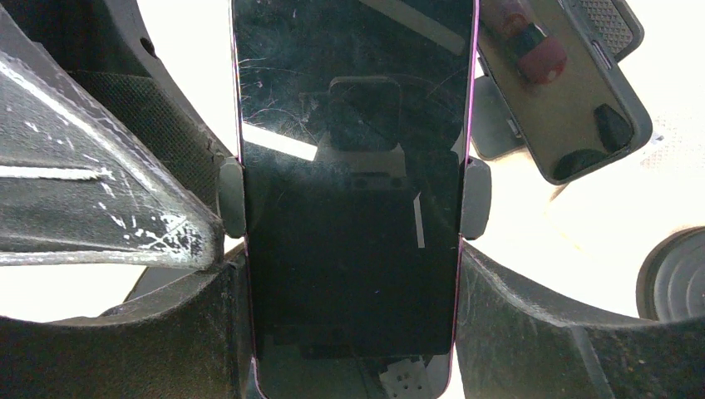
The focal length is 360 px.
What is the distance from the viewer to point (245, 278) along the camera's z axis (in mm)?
115

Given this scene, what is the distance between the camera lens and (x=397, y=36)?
10.2 centimetres

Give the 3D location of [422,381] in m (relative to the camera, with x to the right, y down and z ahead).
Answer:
(0.022, 0.063, 0.127)

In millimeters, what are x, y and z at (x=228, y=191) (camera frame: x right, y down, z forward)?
(-40, -4, 110)

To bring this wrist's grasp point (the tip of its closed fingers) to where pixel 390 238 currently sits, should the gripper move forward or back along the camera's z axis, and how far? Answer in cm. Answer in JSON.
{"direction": "back", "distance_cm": 3.5}

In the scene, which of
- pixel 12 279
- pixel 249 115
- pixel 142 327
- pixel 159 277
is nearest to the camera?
pixel 142 327

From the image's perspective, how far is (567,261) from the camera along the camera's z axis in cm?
27.4

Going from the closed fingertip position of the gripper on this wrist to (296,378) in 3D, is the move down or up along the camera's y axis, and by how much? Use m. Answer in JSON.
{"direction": "down", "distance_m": 0.045}

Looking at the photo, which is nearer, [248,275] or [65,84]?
[65,84]

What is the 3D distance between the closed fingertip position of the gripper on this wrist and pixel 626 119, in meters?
0.157

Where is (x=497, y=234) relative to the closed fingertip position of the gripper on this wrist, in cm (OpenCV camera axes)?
(11.1, 0.8, 13.6)

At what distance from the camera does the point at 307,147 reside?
108 mm

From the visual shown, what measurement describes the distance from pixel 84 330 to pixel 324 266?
74mm

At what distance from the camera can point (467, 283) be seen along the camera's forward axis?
11.2cm

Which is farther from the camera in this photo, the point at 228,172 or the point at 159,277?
the point at 159,277

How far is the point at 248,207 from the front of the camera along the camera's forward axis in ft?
0.367

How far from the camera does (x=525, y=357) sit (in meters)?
0.074

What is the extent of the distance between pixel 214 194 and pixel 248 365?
2.39 inches

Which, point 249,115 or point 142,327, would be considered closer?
point 142,327

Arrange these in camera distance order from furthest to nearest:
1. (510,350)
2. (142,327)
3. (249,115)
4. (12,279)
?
(12,279), (249,115), (510,350), (142,327)

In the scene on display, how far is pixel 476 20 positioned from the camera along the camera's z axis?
101 mm

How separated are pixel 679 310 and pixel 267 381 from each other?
0.910ft

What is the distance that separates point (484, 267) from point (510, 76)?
19.0 cm

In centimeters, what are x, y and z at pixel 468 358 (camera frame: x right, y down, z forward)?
(3.4, 4.8, 11.2)

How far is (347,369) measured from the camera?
0.125 meters

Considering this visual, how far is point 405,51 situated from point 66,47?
4.64 inches

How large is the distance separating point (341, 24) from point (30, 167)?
0.087 m
